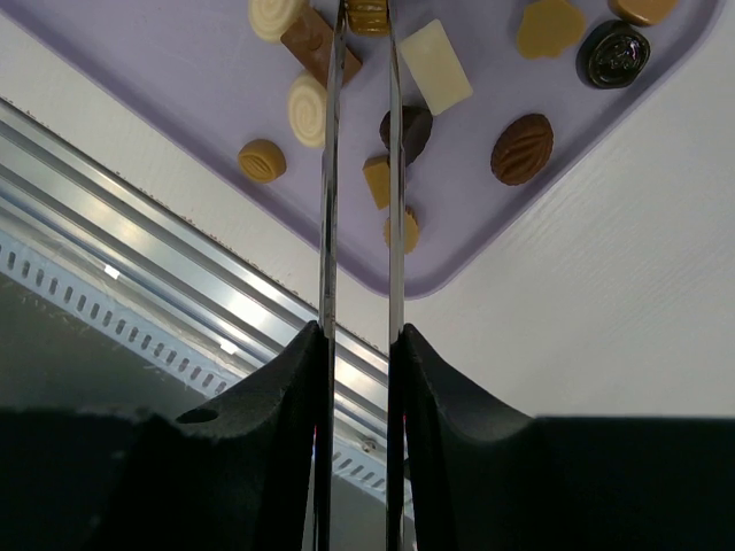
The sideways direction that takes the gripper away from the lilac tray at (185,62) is right.
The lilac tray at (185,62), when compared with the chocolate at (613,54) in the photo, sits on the left.
